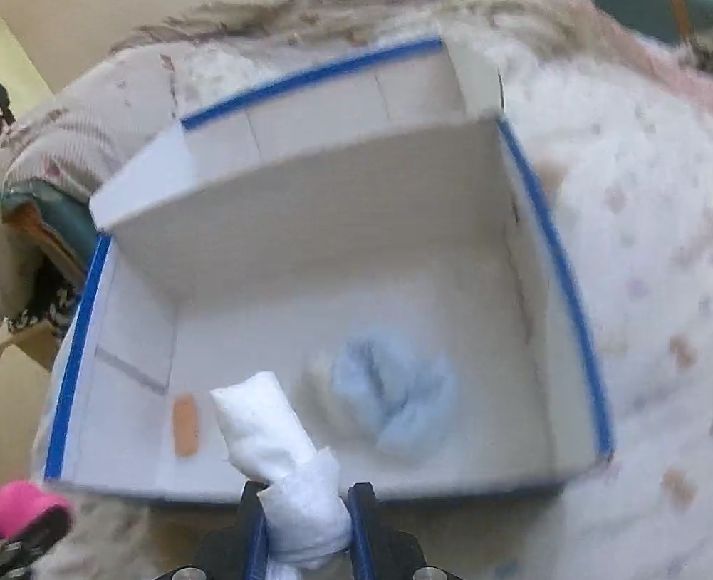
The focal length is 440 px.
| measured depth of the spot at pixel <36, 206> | 0.52m |
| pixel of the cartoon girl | not in frame |
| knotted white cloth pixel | <284, 462> |
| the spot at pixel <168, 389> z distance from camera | 0.38m |
